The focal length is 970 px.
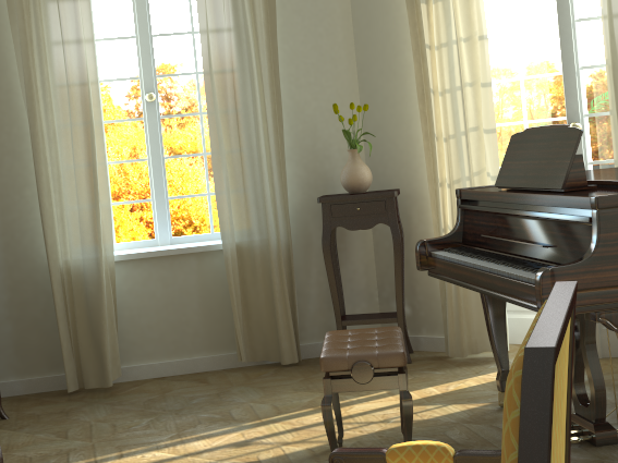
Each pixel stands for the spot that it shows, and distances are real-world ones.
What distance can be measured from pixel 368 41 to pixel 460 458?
4737 mm

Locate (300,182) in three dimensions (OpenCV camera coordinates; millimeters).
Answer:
(-62, -341, 6690)

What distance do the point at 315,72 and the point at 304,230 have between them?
3.60ft

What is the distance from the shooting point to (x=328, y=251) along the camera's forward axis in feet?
20.8

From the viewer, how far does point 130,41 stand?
6.71 m

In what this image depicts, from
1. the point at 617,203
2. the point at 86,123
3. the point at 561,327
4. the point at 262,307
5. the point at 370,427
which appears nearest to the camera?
the point at 561,327

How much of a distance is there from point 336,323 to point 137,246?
152 centimetres

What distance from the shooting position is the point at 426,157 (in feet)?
20.7

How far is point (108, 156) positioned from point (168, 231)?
26.7 inches

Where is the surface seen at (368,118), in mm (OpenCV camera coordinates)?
(414, -788, 6714)

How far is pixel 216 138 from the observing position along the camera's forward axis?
6.38 metres

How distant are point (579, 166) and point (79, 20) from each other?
3460 millimetres

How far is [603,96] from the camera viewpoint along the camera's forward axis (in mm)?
5927

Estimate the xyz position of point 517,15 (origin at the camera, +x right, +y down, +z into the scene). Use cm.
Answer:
(136, -142, 637)

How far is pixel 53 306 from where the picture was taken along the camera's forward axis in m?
6.41

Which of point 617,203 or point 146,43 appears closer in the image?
point 617,203

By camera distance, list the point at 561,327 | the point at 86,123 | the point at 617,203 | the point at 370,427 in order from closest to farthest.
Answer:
1. the point at 561,327
2. the point at 617,203
3. the point at 370,427
4. the point at 86,123

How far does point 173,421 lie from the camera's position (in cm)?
543

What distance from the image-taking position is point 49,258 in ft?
20.2

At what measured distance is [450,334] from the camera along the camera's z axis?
6327 mm

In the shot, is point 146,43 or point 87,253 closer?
point 87,253

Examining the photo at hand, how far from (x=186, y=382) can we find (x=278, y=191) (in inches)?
55.2

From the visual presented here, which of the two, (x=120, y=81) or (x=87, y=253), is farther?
(x=120, y=81)
